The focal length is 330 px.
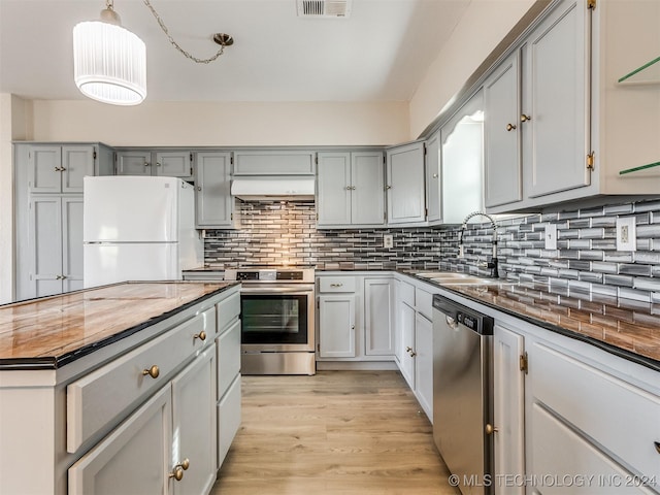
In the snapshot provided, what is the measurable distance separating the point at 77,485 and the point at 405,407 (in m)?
2.11

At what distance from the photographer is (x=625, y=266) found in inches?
50.6

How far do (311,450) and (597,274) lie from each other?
1.69 meters

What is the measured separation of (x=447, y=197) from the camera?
2.58m

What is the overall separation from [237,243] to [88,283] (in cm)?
136

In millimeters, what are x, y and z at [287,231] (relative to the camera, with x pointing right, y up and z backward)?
(-469, 175, -3564)

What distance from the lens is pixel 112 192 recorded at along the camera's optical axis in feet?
9.08

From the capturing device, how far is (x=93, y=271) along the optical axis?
278 cm

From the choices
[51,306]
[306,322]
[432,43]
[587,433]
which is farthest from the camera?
[306,322]

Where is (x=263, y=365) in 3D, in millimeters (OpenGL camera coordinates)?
(-594, -1054, -2906)

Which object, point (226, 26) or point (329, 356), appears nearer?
point (226, 26)

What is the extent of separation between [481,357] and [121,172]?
3599 mm

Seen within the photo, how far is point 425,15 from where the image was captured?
2094 millimetres

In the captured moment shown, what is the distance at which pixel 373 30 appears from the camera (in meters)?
2.24

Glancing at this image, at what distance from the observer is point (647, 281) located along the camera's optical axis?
1.20 m

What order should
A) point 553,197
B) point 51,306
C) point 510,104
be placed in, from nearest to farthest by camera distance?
point 51,306 → point 553,197 → point 510,104

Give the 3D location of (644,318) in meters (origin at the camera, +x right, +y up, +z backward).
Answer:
(0.98, -0.22, -1.01)

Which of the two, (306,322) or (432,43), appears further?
(306,322)

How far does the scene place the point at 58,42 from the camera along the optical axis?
7.82 ft

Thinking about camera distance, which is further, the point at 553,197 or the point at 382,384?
the point at 382,384

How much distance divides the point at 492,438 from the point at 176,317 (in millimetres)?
1247

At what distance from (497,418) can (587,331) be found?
562 millimetres

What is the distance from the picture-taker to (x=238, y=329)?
189 centimetres
